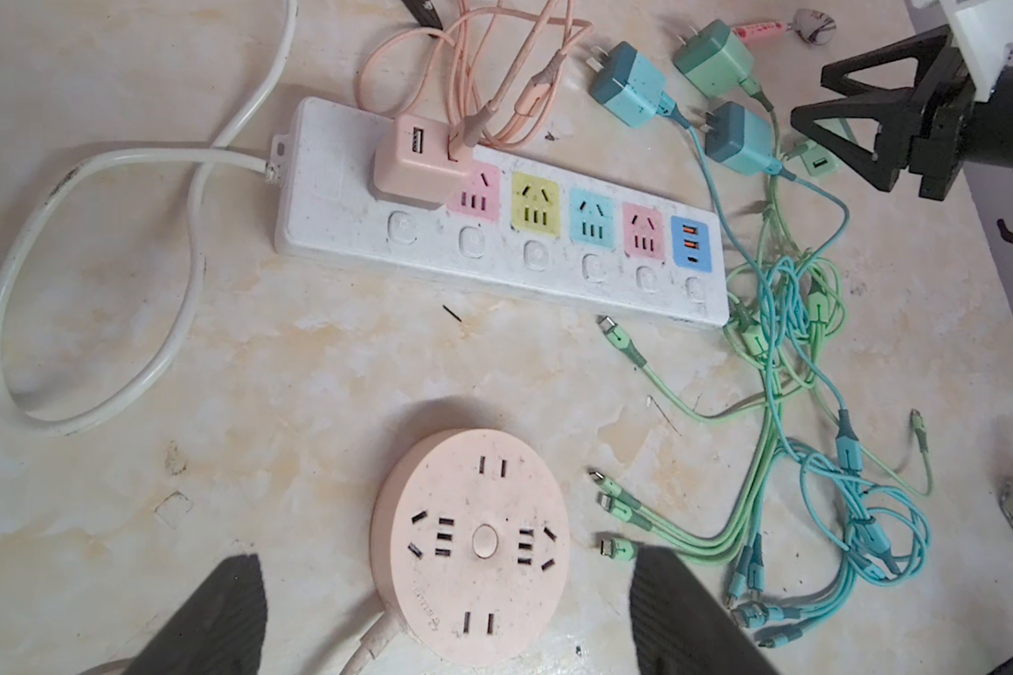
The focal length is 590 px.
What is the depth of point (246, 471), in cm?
27.8
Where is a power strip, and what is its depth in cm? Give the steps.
Pixel: (553, 233)
Opposite edges: (489, 288), (513, 156)
Size in pixels = √((513 − 489)² + (288 − 156)²) = 134 px
Physical size ≈ 7.9 cm
Depth = focal length × physical size ÷ size in pixels = 590 × 7.9 ÷ 134 = 34.8 cm
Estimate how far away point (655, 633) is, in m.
0.087
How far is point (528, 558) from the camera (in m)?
0.298
